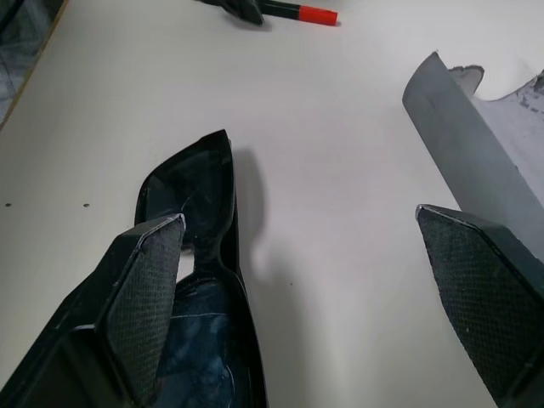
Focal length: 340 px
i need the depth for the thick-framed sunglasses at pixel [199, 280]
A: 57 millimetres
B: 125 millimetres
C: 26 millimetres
B
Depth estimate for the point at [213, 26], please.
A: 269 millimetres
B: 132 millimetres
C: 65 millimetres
A
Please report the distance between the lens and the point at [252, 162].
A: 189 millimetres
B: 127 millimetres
A
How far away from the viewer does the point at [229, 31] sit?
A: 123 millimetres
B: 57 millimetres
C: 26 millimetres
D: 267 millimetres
D
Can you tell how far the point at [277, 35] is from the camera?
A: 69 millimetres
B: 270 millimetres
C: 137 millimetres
B
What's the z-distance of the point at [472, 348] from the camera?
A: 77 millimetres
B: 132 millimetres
A
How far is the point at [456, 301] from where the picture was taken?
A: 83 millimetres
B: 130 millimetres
A
